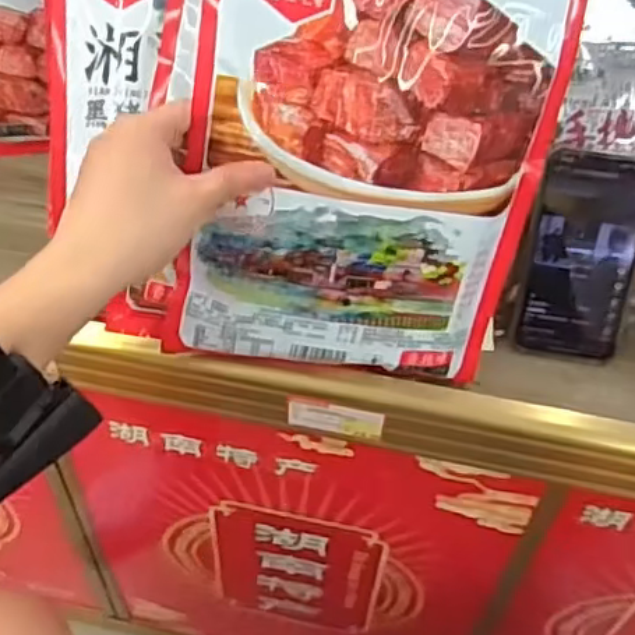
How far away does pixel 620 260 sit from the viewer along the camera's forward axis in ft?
1.841

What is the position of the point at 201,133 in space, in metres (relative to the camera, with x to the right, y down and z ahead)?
(-0.070, -0.111, 0.457)

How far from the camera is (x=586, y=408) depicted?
1.909ft

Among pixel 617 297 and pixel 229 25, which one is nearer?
pixel 229 25

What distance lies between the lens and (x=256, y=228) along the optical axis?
0.482 metres

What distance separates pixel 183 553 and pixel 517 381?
1.491 ft

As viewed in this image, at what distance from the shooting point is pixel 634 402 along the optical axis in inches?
22.96

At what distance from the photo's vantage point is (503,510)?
678mm

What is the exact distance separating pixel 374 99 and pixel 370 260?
0.104m

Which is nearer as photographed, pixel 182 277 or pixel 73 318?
pixel 73 318

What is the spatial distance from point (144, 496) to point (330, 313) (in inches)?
28.67

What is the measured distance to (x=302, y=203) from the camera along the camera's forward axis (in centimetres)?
47.3

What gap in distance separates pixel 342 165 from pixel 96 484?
2.758 feet

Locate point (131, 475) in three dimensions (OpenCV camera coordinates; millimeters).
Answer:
(-269, 223, 1157)

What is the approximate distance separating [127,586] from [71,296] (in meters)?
0.844

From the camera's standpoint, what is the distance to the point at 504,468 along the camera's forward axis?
24.55 inches

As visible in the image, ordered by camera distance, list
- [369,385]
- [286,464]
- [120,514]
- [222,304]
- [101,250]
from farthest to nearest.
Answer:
[120,514]
[286,464]
[369,385]
[222,304]
[101,250]

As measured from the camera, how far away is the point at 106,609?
42.63 inches

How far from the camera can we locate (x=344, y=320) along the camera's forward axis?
0.520 meters

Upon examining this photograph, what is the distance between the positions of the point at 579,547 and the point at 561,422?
0.345 meters

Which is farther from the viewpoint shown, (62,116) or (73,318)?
(62,116)

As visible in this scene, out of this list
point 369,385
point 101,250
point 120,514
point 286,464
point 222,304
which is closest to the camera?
point 101,250

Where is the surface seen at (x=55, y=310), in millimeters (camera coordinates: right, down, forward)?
(-132, -4, 391)
